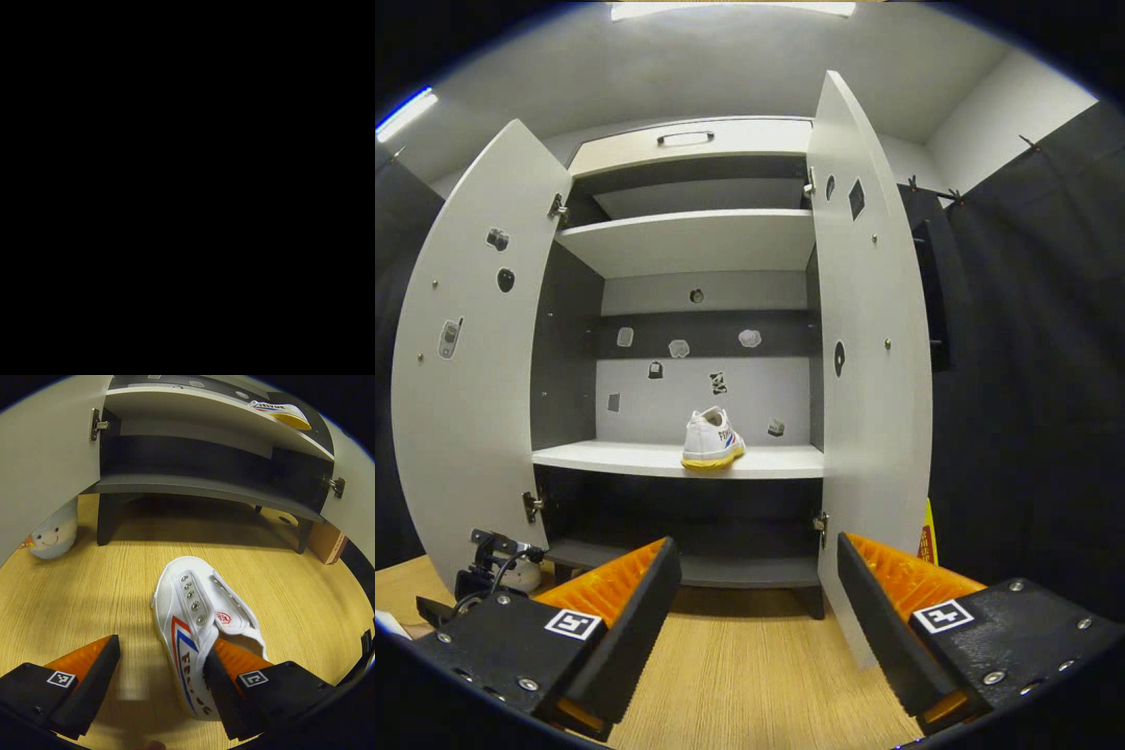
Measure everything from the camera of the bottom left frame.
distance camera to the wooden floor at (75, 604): 17.7 centimeters
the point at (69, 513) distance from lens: 20.1 centimeters
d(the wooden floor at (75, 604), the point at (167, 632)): 13.3 centimeters
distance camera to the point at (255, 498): 23.9 centimeters
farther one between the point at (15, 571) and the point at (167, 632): the point at (15, 571)
